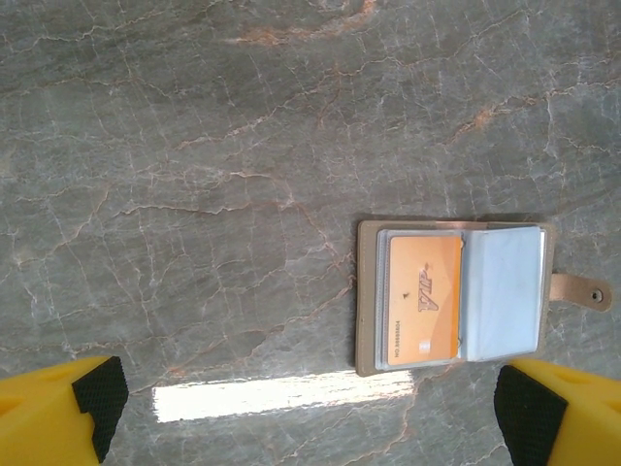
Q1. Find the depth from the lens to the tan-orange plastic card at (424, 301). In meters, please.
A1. Its depth is about 0.257 metres.

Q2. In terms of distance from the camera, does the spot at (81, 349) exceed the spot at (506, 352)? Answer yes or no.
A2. no

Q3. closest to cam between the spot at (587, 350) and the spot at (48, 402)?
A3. The spot at (48, 402) is in front.

